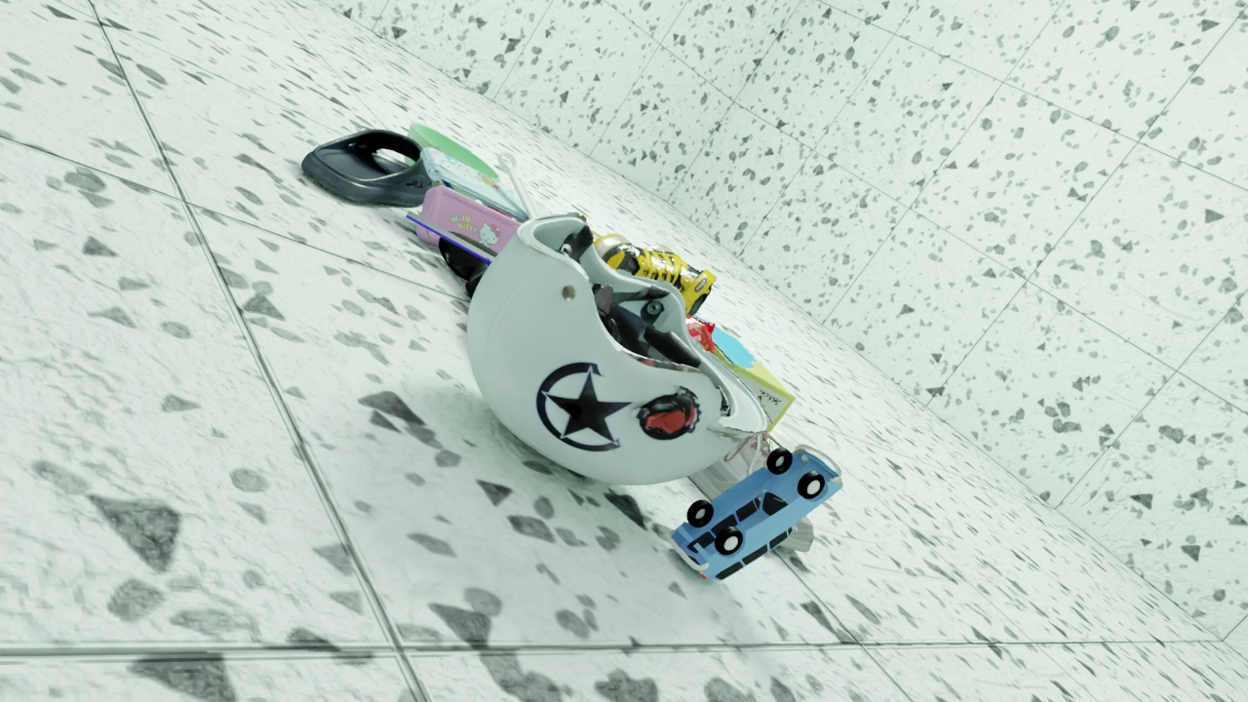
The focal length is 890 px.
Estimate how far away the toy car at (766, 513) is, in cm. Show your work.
Opposite edges: (683, 560), (832, 460)
Real size parallel to the image plane: about 14.9 cm
Apparent size = sqrt((832 - 683)^2 + (560 - 460)^2) = 179 px
Depth = focal length * real size / apparent size = 890 * 14.9 / 179 = 74.1 cm
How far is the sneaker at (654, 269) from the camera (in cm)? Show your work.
Opposite edges: (601, 236), (705, 300)
Real size parallel to the image plane: about 16.9 cm
Apparent size = sqrt((705 - 601)^2 + (300 - 236)^2) = 122 px
Depth = focal length * real size / apparent size = 890 * 16.9 / 122 = 123.3 cm
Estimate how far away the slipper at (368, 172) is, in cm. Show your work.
Opposite edges: (300, 165), (428, 174)
Real size parallel to the image plane: about 16.3 cm
Apparent size = sqrt((428 - 300)^2 + (174 - 165)^2) = 128 px
Depth = focal length * real size / apparent size = 890 * 16.3 / 128 = 113.3 cm
